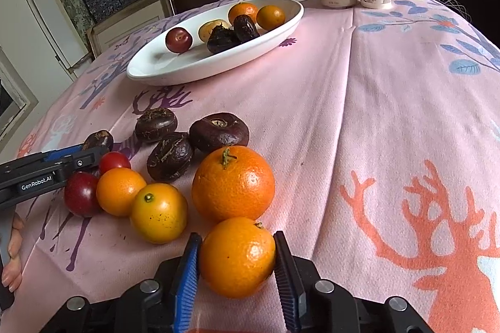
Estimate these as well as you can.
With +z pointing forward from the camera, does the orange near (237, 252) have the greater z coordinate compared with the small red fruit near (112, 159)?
no
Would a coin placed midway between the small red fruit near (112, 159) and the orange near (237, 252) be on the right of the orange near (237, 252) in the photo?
no
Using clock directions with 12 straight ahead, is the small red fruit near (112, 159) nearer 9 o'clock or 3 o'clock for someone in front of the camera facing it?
3 o'clock
